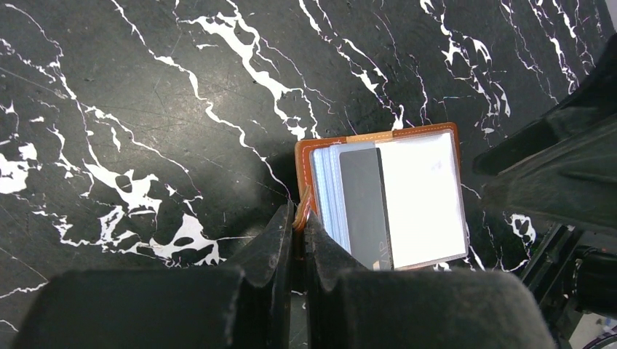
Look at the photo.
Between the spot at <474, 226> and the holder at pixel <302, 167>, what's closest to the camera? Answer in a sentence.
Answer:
Of the holder at pixel <302, 167> and the spot at <474, 226>, the one nearer the lens is the holder at pixel <302, 167>.
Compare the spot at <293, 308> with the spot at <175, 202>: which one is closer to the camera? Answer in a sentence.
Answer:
In the depth comparison of the spot at <293, 308> and the spot at <175, 202>, the closer one is the spot at <175, 202>.
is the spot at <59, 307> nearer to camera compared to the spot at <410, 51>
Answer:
yes
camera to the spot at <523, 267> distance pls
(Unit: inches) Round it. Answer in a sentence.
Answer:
The spot at <523, 267> has a depth from the camera of 12 inches.
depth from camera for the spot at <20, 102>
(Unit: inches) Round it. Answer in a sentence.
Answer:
The camera sees the spot at <20, 102> at a depth of 6 inches.
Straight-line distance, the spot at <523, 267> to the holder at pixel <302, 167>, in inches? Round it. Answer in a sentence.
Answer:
The segment joining the spot at <523, 267> and the holder at pixel <302, 167> has a length of 11 inches.
